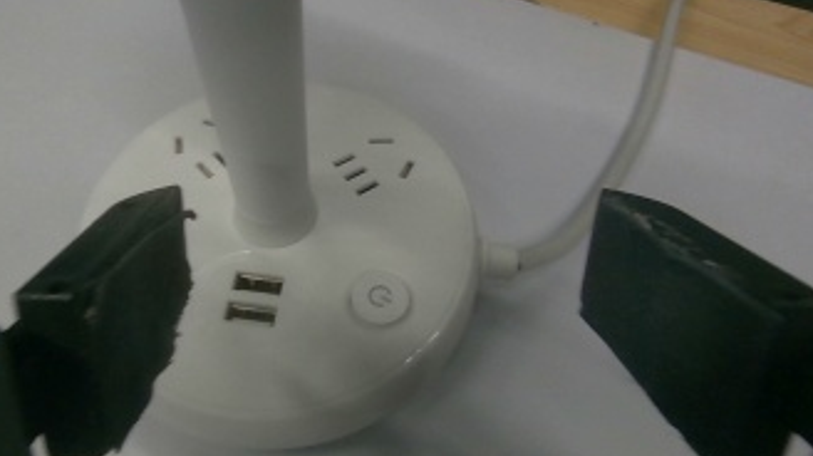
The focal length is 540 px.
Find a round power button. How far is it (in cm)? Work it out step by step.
Location: (377, 298)
Edges: (350, 298), (410, 298)
Size in the image = 410 - 350 = 60 px
Actual size ~ 1.5 cm
Depth = focal length * actual size / size in the image = 540 * 1.5 / 60 = 13.5 cm
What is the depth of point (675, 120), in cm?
21.8
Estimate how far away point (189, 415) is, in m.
0.129
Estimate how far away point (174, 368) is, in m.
0.132
